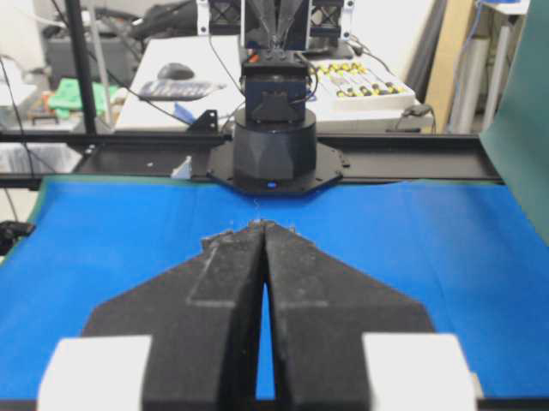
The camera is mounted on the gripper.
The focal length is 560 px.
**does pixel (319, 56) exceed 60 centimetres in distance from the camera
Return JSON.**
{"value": true}

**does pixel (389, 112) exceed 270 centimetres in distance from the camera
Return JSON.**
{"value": false}

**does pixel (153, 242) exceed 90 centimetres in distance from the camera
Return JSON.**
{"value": false}

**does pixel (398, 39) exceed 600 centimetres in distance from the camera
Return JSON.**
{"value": false}

